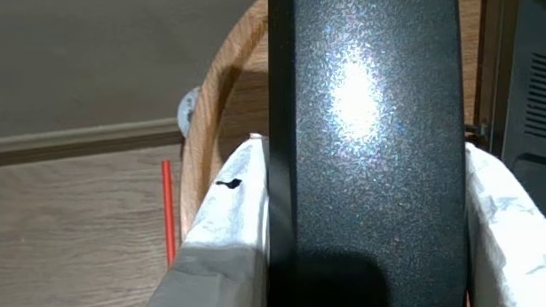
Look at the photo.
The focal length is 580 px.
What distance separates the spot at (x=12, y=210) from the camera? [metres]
around 0.880m
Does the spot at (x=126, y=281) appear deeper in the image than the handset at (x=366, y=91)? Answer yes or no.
yes
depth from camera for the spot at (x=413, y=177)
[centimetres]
around 9.1cm
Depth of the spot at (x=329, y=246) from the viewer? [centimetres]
around 8.8cm
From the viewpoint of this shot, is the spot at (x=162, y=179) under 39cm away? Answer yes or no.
no
